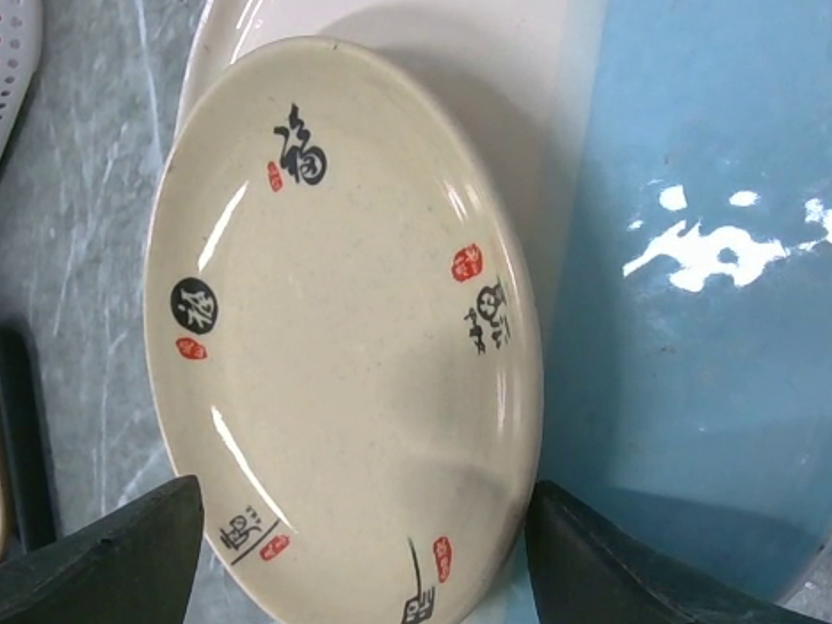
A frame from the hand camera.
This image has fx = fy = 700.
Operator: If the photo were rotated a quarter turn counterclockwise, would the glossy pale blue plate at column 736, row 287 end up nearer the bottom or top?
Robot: Top
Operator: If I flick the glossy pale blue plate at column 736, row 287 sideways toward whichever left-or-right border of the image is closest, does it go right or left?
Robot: Right
